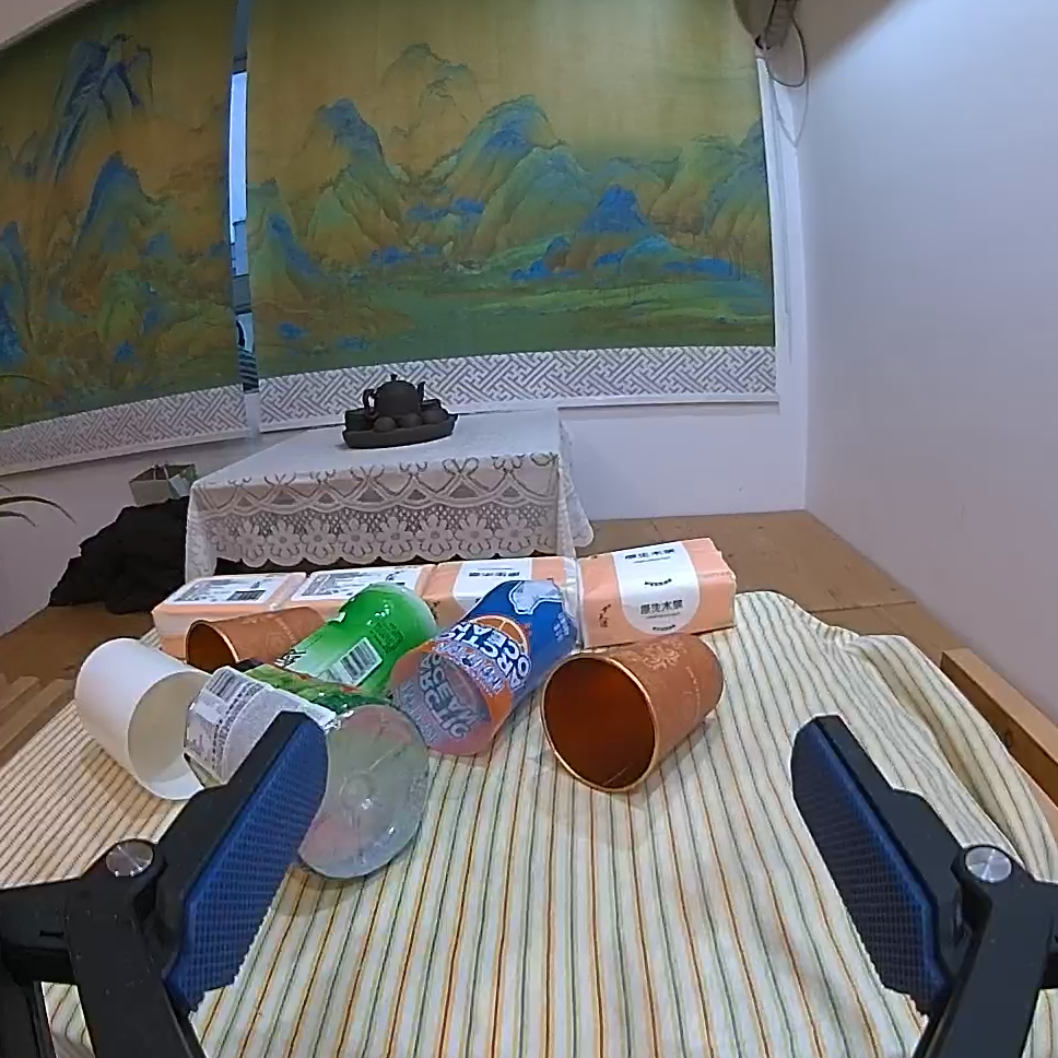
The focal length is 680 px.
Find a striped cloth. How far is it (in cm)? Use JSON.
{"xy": [580, 991], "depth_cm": 20.7}
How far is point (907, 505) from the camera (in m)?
1.28
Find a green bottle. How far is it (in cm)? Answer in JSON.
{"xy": [386, 621], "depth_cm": 40.9}
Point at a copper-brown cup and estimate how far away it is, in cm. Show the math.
Pixel: (616, 709)
Endpoints: (549, 736), (720, 697)
Span in the image = √((720 - 549)² + (736 - 697)²) = 175 px
Actual span ≈ 9.5 cm
Depth = focal length · actual span / span in the image = 680 · 9.5 / 175 = 36.9 cm
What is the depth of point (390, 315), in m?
1.73
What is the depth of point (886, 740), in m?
0.34
